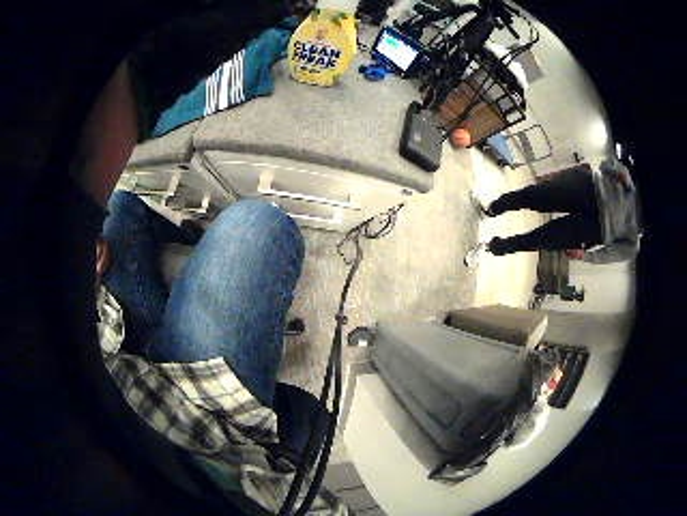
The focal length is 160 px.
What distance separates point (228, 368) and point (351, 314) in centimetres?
69.3

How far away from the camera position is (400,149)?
0.712 feet

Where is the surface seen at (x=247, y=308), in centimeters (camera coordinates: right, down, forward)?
(-11.9, 7.1, 16.6)

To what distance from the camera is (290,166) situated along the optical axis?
0.21 metres

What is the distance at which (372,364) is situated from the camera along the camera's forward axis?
0.73 meters

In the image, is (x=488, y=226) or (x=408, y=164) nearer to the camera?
(x=408, y=164)

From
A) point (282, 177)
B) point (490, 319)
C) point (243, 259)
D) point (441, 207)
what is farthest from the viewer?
point (441, 207)

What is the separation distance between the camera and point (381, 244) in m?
0.85

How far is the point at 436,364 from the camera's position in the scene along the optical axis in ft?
1.23

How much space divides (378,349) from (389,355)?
0.10 metres

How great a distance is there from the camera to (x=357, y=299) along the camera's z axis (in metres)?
0.79

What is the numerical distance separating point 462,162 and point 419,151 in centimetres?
137.1

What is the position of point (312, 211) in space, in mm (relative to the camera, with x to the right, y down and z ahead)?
(-103, -105, 447)

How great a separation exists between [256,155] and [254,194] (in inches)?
7.91

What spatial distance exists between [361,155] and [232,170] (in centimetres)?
22.0

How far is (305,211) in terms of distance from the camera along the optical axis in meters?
0.45

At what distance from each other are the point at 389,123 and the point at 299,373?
0.99m

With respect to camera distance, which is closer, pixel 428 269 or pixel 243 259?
pixel 243 259

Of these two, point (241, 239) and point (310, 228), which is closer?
point (241, 239)

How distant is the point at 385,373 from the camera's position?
0.59 meters

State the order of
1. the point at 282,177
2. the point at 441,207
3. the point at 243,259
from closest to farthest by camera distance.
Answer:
1. the point at 243,259
2. the point at 282,177
3. the point at 441,207

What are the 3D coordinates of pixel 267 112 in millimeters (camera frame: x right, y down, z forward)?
(-114, -190, 166)

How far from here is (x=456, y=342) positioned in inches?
20.80
